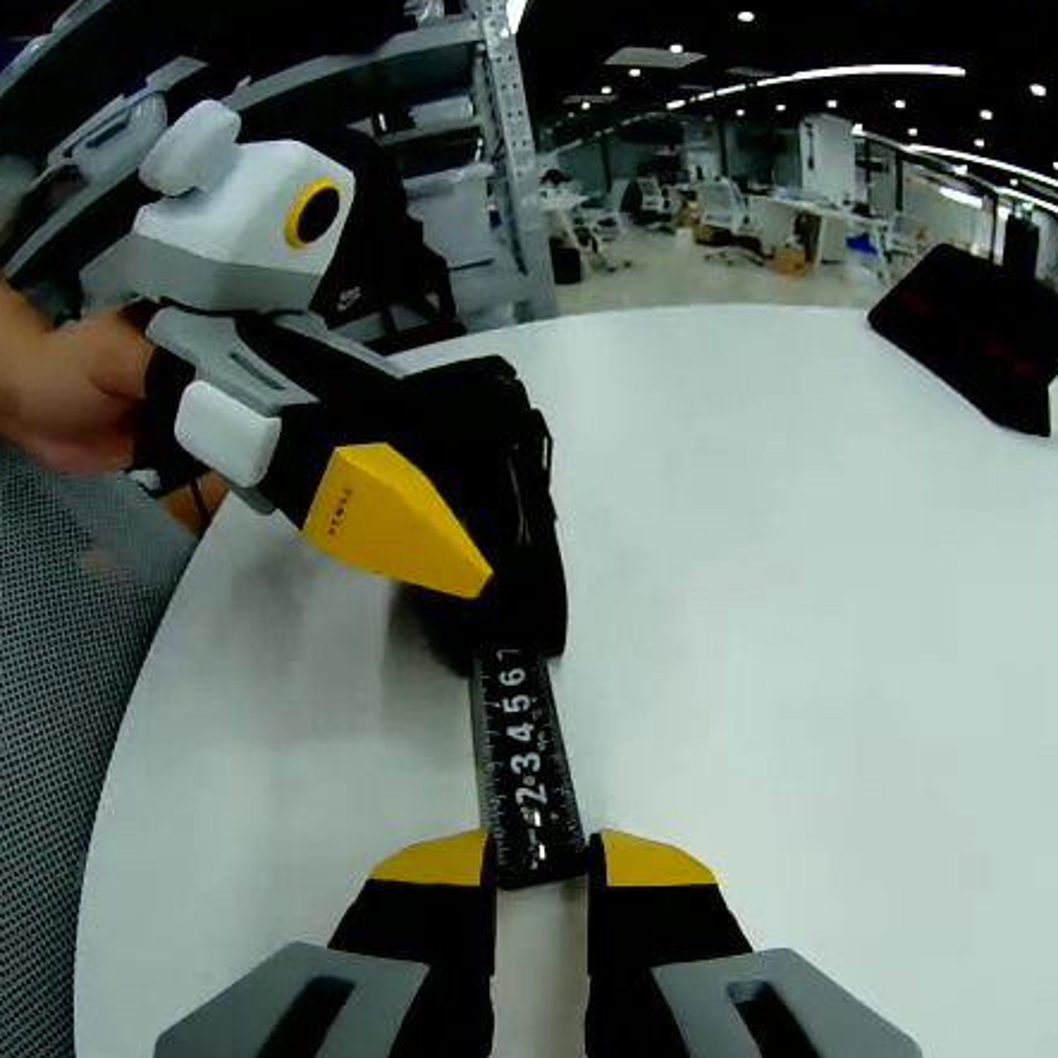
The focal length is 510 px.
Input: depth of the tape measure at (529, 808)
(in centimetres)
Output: 11.6
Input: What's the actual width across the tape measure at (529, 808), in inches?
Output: 0.9
